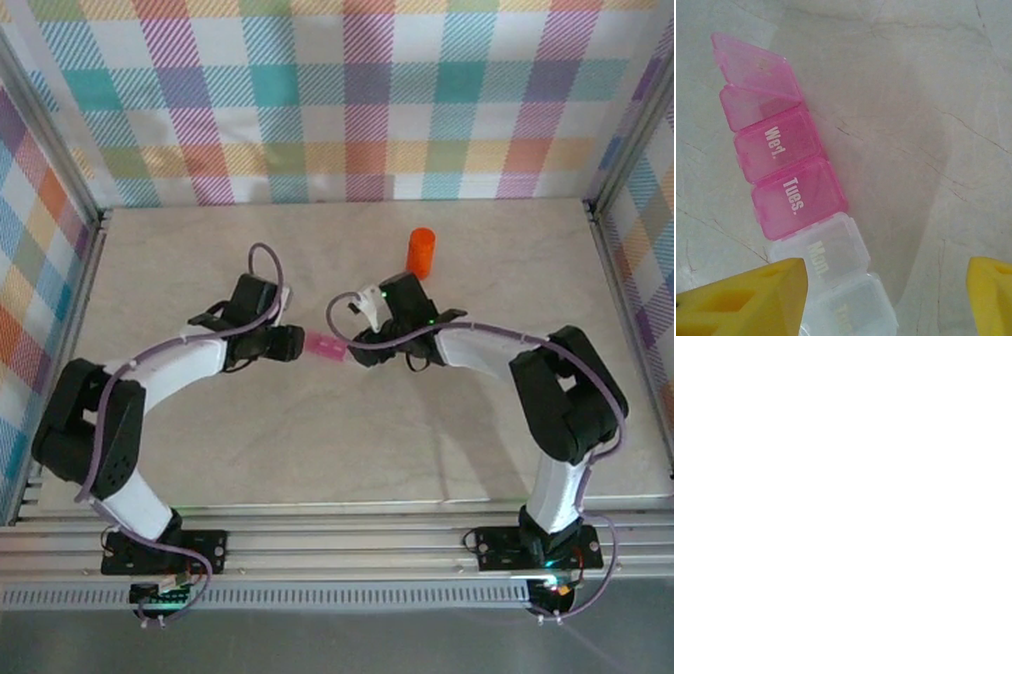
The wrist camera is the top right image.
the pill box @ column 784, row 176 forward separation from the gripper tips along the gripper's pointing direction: 4.7 cm.
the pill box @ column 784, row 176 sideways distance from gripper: Left 4.8 cm.
